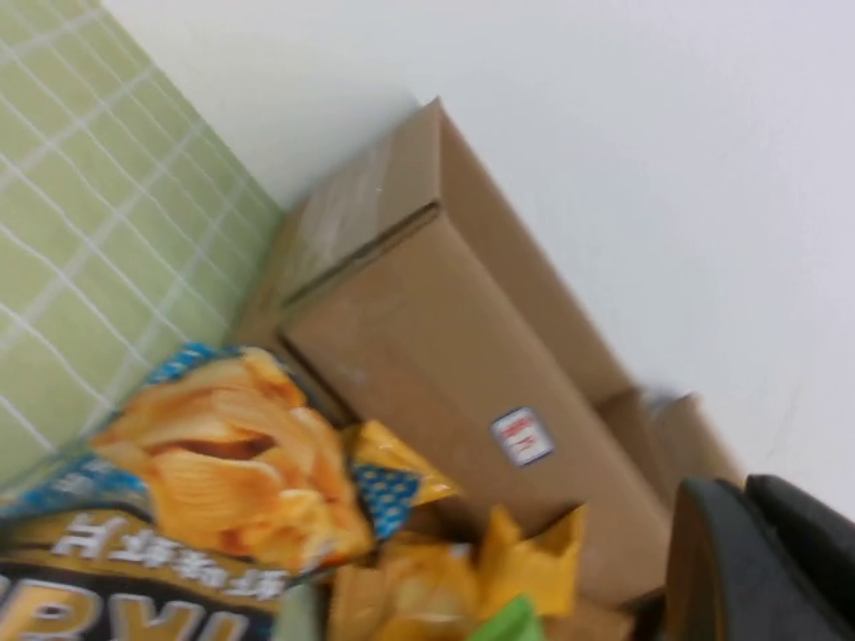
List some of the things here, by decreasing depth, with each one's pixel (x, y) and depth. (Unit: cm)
1. yellow snack package: [541, 569], 46.1 cm
2. chip bag: [420, 588], 44.7 cm
3. yellow snack package: [433, 592], 44.5 cm
4. yellow snack package: [376, 445], 42.1 cm
5. cardboard box: [406, 283], 41.5 cm
6. yellow snack package: [230, 456], 32.2 cm
7. chip bag: [215, 489], 30.7 cm

